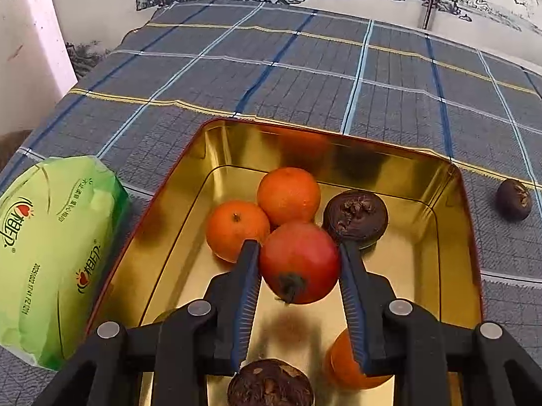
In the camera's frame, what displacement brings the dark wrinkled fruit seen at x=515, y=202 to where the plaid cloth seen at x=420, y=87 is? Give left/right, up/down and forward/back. left by 1 inch, up by 5 inches and forward by 5 inches
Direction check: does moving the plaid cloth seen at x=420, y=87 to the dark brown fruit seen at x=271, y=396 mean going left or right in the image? left
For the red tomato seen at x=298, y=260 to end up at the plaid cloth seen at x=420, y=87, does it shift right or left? right
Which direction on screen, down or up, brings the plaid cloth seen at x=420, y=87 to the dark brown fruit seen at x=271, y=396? down
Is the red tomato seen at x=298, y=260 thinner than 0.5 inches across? no
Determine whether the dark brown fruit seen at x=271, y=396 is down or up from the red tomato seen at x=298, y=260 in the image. down
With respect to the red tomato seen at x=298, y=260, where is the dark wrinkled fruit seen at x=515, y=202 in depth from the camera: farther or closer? farther
